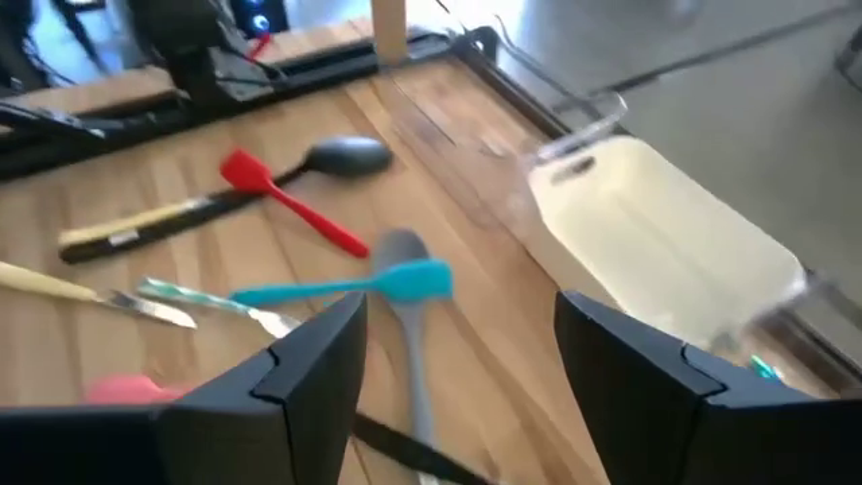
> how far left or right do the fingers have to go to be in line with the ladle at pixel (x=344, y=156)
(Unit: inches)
4.1in to the left
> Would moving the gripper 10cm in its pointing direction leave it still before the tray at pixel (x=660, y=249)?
yes
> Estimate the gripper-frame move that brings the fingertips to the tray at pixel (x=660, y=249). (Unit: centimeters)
22.0cm to the right; 10.7cm down; 30.8cm forward
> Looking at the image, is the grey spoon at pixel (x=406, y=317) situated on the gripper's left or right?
left
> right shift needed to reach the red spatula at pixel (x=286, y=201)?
no
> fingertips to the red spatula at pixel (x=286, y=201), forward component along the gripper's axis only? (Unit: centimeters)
35.4cm
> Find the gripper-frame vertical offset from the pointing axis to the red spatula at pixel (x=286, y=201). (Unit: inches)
2.8in down
